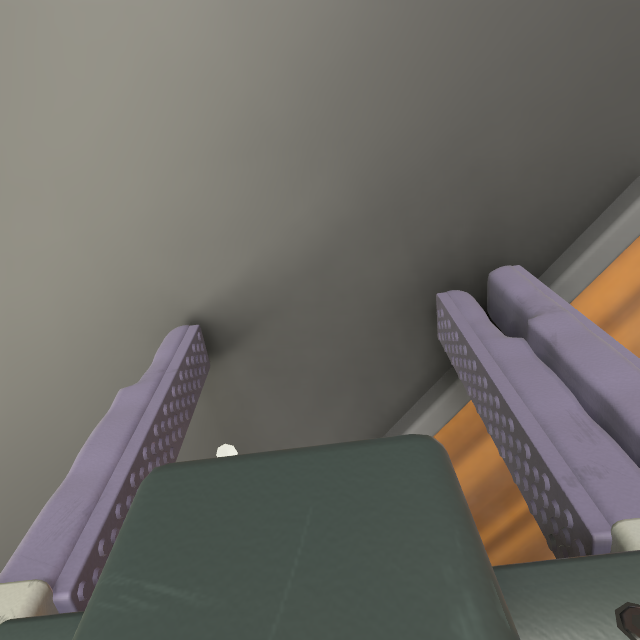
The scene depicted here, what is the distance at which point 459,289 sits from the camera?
170mm

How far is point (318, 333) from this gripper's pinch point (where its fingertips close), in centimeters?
0.6

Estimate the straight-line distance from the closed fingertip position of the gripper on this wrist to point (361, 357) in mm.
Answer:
21

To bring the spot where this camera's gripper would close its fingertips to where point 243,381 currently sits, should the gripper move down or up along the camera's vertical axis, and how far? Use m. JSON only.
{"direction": "down", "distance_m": 0.019}

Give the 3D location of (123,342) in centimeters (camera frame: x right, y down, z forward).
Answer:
(-7.0, 0.8, 17.4)

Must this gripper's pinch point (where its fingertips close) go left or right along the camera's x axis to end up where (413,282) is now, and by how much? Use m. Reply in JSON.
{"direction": "right", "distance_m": 0.032}

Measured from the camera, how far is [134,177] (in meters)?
0.152

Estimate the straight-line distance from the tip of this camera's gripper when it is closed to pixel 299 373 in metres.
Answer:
0.022

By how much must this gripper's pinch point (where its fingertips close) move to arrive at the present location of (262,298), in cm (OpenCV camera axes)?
(-2.0, -1.1, 0.0)

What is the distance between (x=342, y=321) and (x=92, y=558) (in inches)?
4.28

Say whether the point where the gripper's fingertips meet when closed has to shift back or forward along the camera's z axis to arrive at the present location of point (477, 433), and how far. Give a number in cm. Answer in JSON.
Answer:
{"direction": "forward", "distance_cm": 13.6}

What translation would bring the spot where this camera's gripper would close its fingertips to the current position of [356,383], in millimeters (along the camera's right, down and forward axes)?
(14, 20, 15)

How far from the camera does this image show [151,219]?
0.516 ft

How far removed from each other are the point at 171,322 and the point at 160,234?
3.1cm

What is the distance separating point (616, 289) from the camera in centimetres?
26.9

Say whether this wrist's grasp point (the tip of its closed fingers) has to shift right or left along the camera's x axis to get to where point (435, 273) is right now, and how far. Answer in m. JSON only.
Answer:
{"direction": "right", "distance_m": 0.039}

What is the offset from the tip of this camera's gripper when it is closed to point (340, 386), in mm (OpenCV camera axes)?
(8, 21, 15)

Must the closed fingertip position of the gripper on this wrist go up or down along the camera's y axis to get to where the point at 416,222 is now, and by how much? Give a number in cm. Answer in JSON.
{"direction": "up", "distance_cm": 3.5}

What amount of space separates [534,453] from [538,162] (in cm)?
10.1

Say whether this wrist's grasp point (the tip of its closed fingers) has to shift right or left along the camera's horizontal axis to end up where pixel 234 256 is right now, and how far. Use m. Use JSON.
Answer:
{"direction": "left", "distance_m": 0.028}
